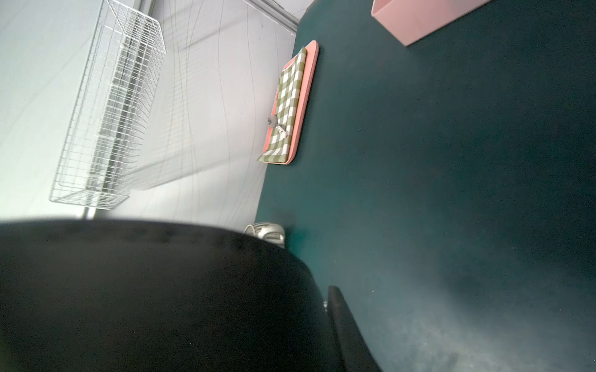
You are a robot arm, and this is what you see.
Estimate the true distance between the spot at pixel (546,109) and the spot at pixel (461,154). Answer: It comes to 6.2 centimetres.
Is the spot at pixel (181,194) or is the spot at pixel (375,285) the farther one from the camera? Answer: The spot at pixel (181,194) is farther.
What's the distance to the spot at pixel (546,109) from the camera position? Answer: Estimated at 16.6 centimetres.
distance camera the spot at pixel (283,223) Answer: 47.2 centimetres, roughly.
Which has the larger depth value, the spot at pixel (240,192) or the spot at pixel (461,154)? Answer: That's the spot at pixel (240,192).
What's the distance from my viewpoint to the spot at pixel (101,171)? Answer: The depth is 52.0 centimetres.
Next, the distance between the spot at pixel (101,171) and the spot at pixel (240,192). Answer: Straight line: 35.0 centimetres.
